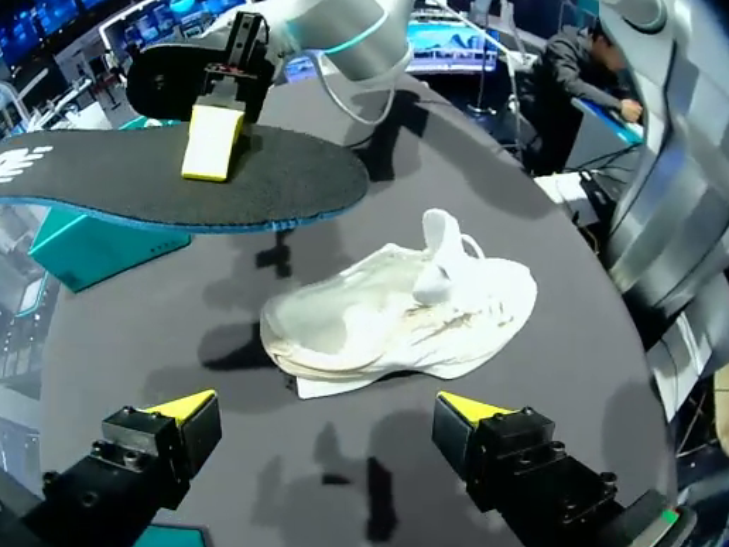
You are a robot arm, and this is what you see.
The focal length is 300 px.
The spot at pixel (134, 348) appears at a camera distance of 31.5 centimeters.
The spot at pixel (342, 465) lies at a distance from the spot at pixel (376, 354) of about 12.7 centimeters.
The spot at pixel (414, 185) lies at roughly 45.8 centimeters from the camera.
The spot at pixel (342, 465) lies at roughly 24.5 centimeters from the camera.
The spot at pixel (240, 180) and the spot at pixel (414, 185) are 37.2 centimeters apart.
